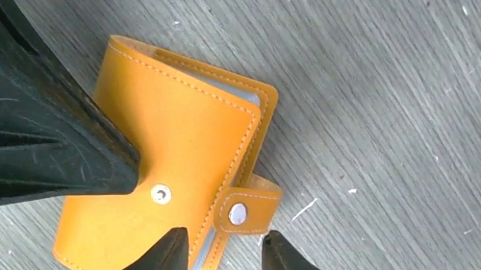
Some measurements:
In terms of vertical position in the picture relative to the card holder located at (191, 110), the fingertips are further down.
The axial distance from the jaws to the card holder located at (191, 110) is 4.7 cm.
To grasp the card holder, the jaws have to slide left.
